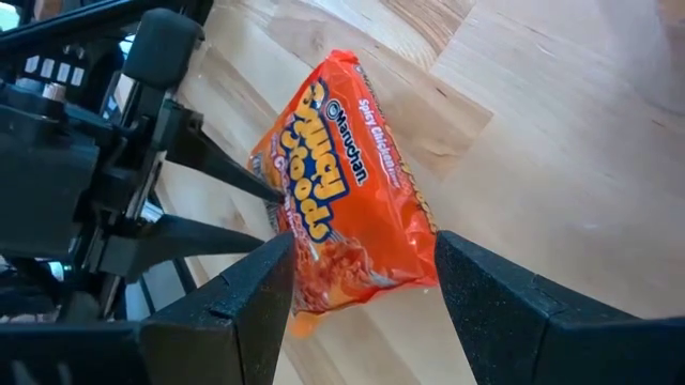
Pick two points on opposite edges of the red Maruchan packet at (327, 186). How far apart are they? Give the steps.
True size ~ 12.5 cm
Edge pixels: (293, 98), (371, 298)
Size in pixels = sqrt((371 - 293)**2 + (298 - 98)**2) = 215 px
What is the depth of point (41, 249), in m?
0.136
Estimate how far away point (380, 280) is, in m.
0.165
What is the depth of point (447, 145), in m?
0.190
